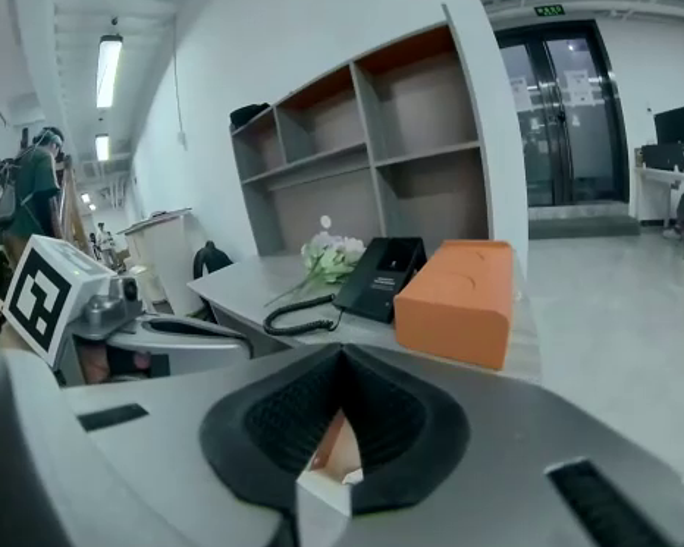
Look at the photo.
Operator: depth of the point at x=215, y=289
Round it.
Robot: Depth: 26 in.
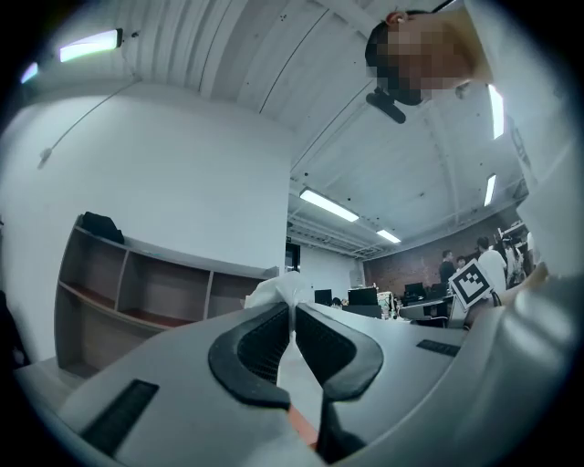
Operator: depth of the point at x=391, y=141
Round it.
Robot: Depth: 52 in.
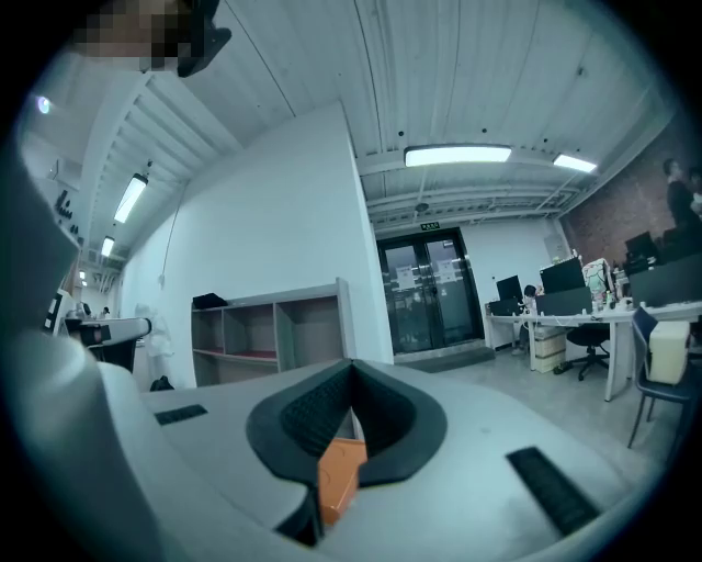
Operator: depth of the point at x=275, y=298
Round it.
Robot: Depth: 28 in.
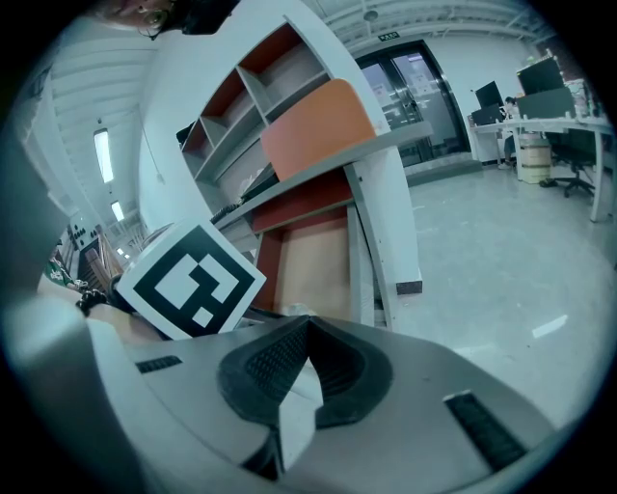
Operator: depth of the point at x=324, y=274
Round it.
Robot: Depth: 9 in.
